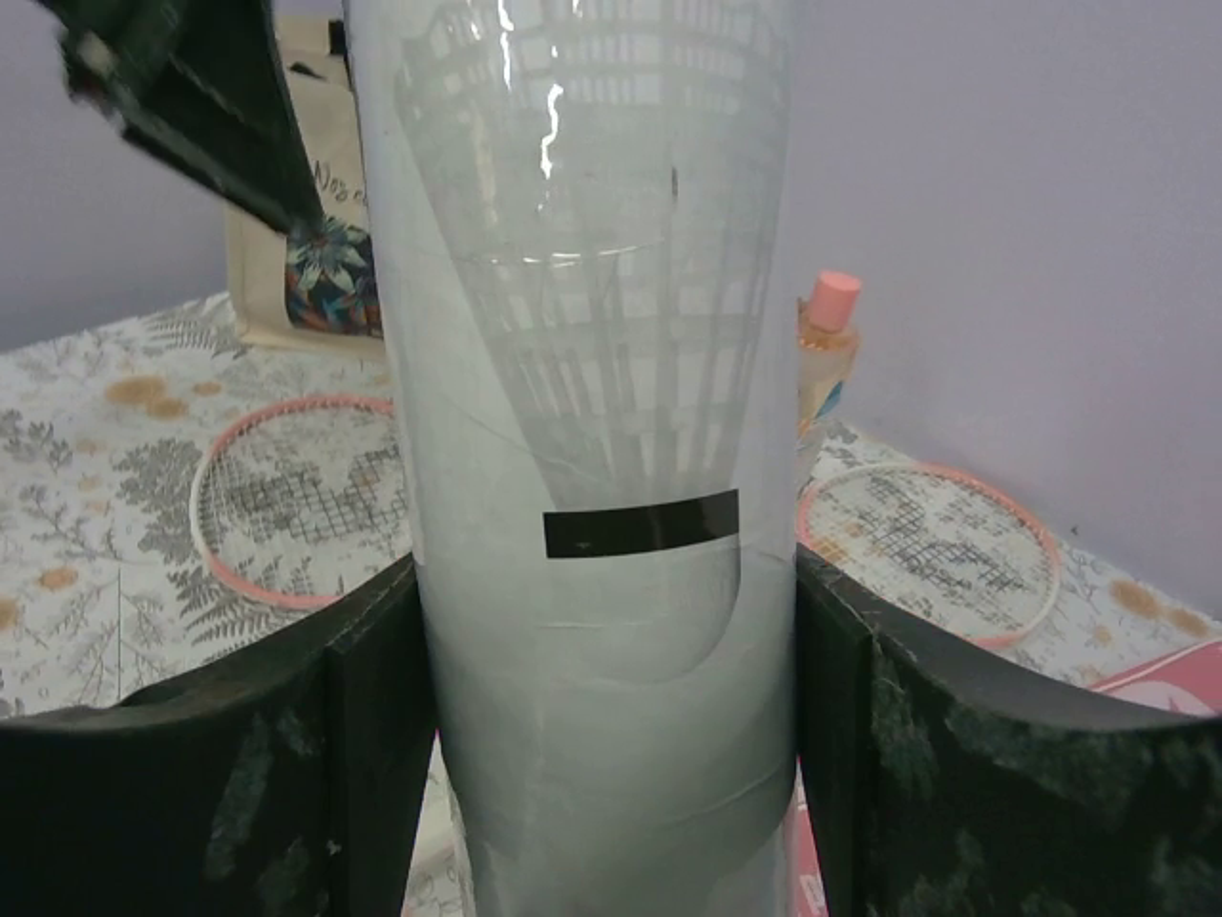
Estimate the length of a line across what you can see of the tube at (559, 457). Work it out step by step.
Physical span ~ 5.5 cm
Endpoints: (403, 459), (795, 456)
Span in pixels = sqrt((795 - 403)**2 + (459 - 456)**2) = 392 px
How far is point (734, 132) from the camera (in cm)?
8.8
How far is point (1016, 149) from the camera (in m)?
0.560
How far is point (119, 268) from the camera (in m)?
0.728
